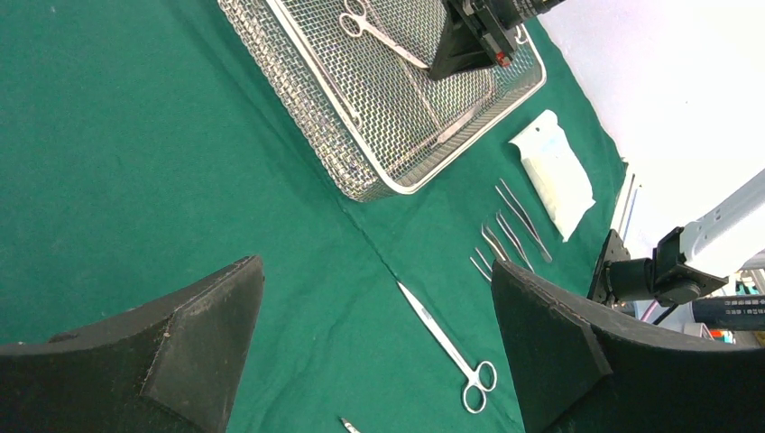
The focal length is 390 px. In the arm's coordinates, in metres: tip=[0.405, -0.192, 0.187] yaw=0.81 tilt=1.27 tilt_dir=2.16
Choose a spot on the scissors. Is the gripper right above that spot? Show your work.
Scissors: pixel (484, 388)
Going straight down, the gripper lands at: (245, 306)
Offset right in the image: about 0.254 m
Offset up in the image: about -0.068 m
Image right, in the arm's axes = (cos(yaw), sin(yaw)) = (cos(0.81), sin(0.81)) = (0.689, 0.724)
Image up, in the arm's axes = (-sin(yaw), cos(yaw)) = (-0.724, 0.689)
Move = offset right * image right + offset up * image up = 0.254 * (0.689, 0.724) + (-0.068) * (-0.724, 0.689) = (0.224, 0.137) m
Goal = tip + move = (0.405, -0.192) + (0.224, 0.137) = (0.629, -0.055) m
Distance to move = sqrt(0.224^2 + 0.137^2) = 0.263 m
Lined up (within 0.02 m)? 0.263 >= 0.02, so no
